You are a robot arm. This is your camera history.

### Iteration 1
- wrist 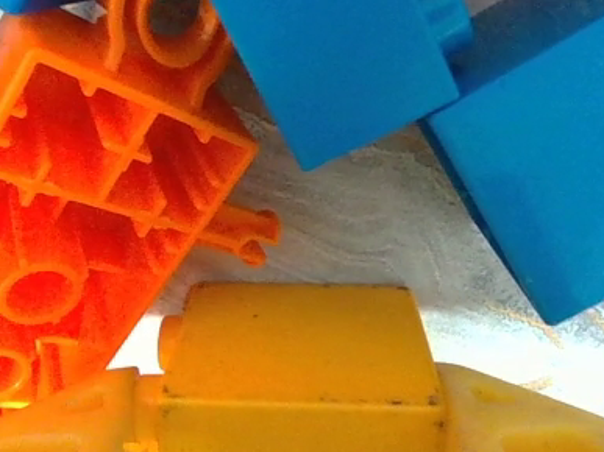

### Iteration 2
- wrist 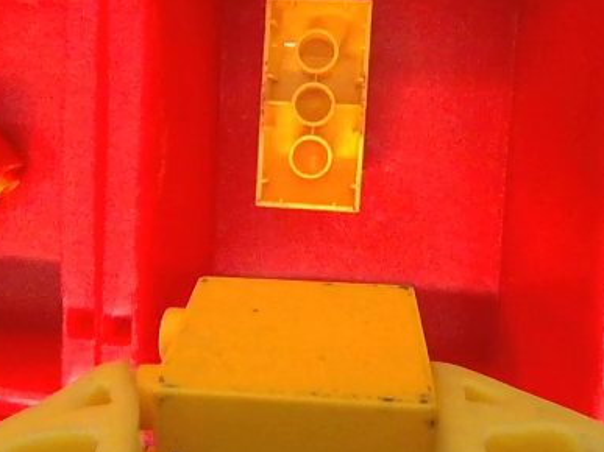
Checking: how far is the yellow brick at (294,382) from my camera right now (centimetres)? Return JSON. {"result_cm": 7.4}
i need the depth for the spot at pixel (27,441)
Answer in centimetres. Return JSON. {"result_cm": 7.1}
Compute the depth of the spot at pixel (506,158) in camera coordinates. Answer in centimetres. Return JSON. {"result_cm": 20.2}
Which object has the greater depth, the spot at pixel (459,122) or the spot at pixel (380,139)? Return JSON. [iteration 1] {"result": "spot at pixel (380,139)"}
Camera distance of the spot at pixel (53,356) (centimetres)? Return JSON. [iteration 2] {"result_cm": 20.5}
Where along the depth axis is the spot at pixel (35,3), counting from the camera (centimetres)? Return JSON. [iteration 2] {"result_cm": 20.5}
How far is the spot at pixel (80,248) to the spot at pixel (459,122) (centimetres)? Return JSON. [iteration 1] {"result_cm": 5.4}
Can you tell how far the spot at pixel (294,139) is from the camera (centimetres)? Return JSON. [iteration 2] {"result_cm": 18.3}
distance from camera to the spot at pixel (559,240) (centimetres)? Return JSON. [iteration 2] {"result_cm": 15.9}
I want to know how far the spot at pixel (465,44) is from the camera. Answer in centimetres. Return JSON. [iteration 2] {"result_cm": 19.7}
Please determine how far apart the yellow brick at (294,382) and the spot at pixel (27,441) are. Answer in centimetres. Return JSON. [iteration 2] {"result_cm": 3.1}
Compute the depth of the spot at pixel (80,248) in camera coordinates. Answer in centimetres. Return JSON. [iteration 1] {"result_cm": 8.5}
